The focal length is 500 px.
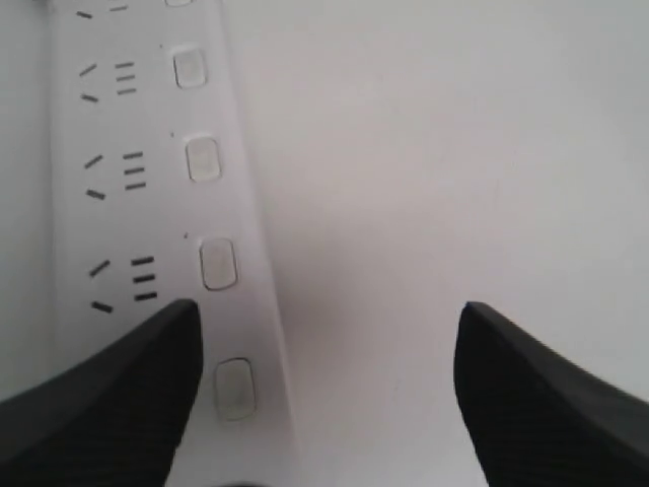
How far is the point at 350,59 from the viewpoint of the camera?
23.2 cm

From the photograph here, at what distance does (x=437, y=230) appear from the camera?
20.5cm

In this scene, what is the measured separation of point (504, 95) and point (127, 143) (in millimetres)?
162

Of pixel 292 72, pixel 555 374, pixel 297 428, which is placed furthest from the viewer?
pixel 292 72

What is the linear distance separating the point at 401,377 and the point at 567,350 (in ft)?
0.21

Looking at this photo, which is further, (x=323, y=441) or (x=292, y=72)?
(x=292, y=72)

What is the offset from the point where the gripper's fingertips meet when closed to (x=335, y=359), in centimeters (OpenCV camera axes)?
(0.3, 1.8, 6.8)

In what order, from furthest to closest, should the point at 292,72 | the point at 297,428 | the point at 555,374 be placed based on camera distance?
the point at 292,72, the point at 297,428, the point at 555,374

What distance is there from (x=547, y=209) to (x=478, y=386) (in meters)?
0.12

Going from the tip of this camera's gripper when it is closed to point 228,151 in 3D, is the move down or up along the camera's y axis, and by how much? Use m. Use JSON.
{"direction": "up", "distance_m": 0.060}

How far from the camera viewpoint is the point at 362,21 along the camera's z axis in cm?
23.9

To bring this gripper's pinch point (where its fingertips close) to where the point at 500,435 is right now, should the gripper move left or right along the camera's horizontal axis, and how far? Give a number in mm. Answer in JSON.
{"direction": "right", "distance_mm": 32}

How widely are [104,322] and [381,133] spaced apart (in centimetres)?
13.3

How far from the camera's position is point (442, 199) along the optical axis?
0.21 metres

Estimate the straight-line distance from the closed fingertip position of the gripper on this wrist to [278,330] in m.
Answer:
0.07

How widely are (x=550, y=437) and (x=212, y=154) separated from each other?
0.15 meters

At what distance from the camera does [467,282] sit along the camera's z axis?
19.8 cm

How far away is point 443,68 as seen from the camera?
231 millimetres

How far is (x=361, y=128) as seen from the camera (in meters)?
0.22

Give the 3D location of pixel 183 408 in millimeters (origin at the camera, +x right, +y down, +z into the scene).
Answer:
(-30, 40, 108)

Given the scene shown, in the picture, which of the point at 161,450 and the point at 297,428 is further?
the point at 297,428

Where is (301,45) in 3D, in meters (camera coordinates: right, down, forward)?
(-0.010, -0.082, 0.235)

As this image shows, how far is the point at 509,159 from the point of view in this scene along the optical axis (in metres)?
0.22

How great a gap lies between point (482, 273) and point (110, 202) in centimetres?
14.4

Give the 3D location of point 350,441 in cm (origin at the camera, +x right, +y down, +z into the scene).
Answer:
(1.0, 7.8, 17.9)

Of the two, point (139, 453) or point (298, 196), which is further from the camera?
point (298, 196)

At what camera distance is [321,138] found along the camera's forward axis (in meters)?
0.22
